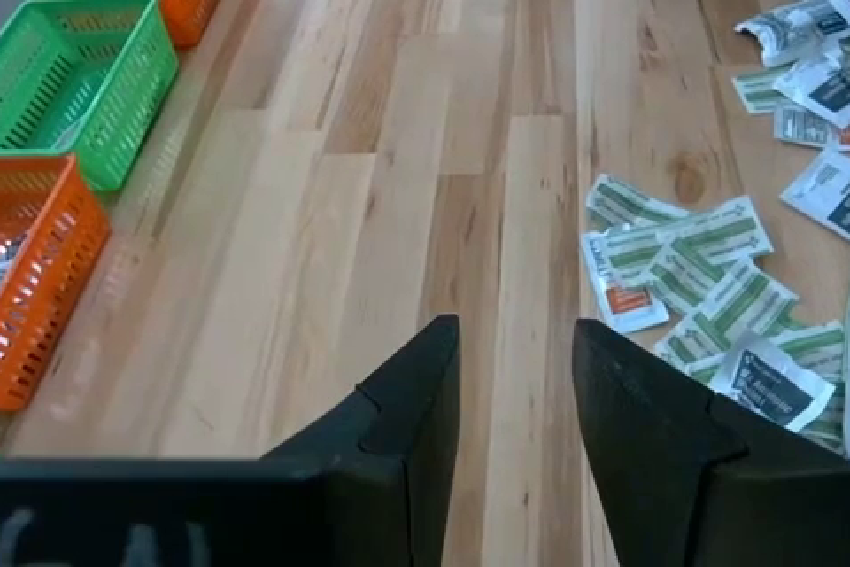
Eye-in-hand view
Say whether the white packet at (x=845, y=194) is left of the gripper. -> no
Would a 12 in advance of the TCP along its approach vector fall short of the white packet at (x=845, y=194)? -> no
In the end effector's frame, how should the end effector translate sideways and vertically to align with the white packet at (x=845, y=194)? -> right 7.8 in; down 0.9 in
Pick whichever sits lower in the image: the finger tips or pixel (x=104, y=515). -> pixel (x=104, y=515)
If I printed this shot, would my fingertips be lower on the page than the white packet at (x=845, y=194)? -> yes
